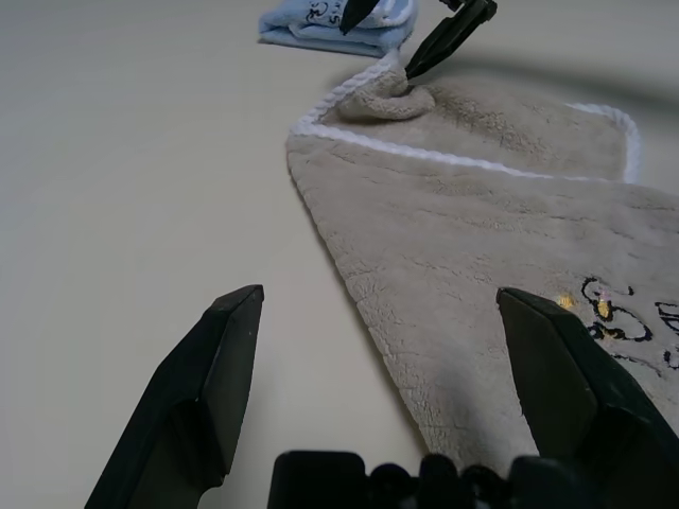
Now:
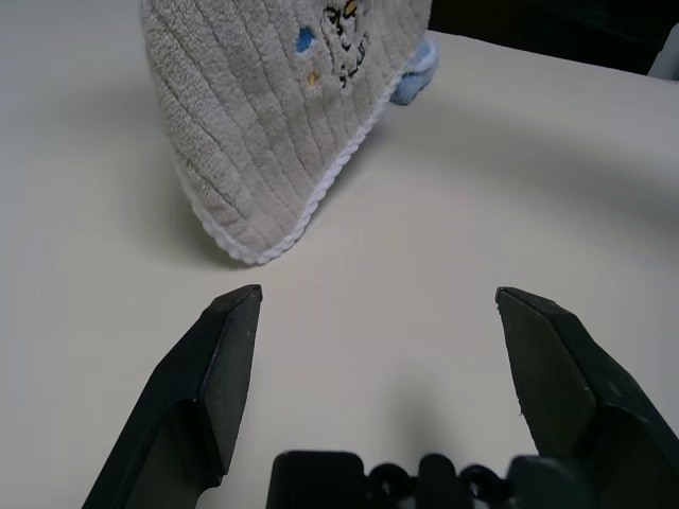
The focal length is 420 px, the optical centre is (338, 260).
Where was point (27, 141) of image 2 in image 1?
[52, 143]
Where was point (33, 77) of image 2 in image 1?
[42, 84]
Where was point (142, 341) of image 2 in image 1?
[189, 290]
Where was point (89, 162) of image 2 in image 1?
[111, 153]
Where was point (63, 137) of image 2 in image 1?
[82, 134]
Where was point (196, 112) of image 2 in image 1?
moved
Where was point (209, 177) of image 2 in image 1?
moved
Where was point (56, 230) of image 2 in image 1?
[98, 213]
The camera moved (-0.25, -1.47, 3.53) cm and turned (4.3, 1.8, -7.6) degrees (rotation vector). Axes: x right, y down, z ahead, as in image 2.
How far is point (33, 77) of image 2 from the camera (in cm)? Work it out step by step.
In image 1: (42, 84)
Lens distortion: small
Without the rotation = (42, 84) rotated by (-4.3, -1.8, 7.6) degrees = (55, 79)
Parallax in x = 55 - 33 = 22 px
Pixels from centre = 55 - 338 = -283 px
Depth = (focal length * move right - pixels from centre * move ahead) / parallax = (420 * (-0.25) - (-283) * 3.53) / 22 = (-105 - (-998.99)) / 22 = 893.99 / 22 = 40.6 cm
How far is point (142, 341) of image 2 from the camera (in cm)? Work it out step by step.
In image 1: (189, 290)
Lens distortion: small
Without the rotation = (189, 290) rotated by (-4.3, -1.8, 7.6) degrees = (168, 301)
Parallax in y = 301 - 341 = -40 px
Pixels from centre = 301 - 260 = 41 px
Depth = (focal length * move down - pixels from centre * move ahead) / parallax = (420 * (-1.47) - 41 * 3.53) / (-40) = (-617.4 - 144.73) / (-40) = -762.13 / (-40) = 19.1 cm
